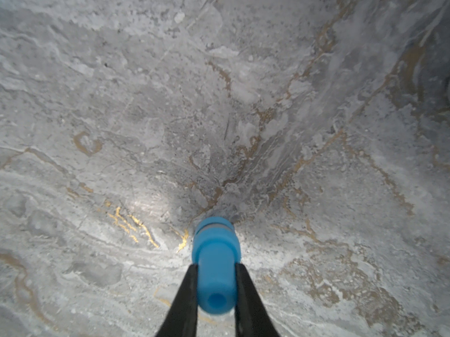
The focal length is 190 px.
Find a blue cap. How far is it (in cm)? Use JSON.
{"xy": [216, 245], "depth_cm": 9.5}
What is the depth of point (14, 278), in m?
0.121
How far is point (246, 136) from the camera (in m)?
0.108
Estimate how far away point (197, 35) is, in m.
0.096
